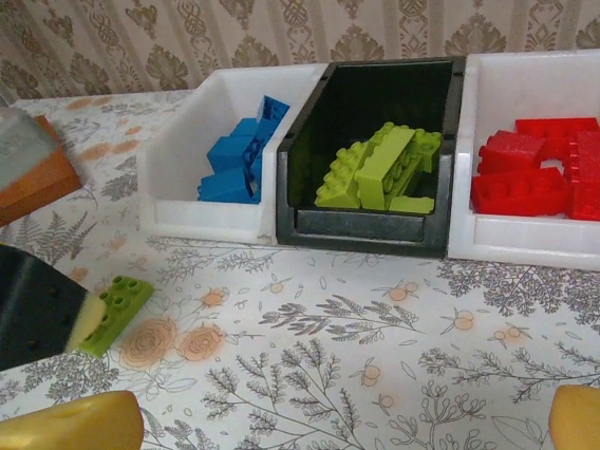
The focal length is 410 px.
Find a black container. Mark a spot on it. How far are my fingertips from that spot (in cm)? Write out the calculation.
Where the fingertips would meet: at (346, 410), depth ≈ 9.3 cm
Black container: at (357, 95), depth ≈ 38.2 cm
Forward = object depth - fingertip depth = 38.2 - 9.3 = 28.9 cm
Right of the fingertips ≈ 1.4 cm
Down from the fingertips ≈ -18.2 cm
Straight-line distance = √(forward² + right² + down²) = √(28.9² + 1.4² + (-18.2)²) = 34.2 cm
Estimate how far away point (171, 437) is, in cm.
24.0
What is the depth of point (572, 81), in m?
0.327
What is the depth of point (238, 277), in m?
0.320
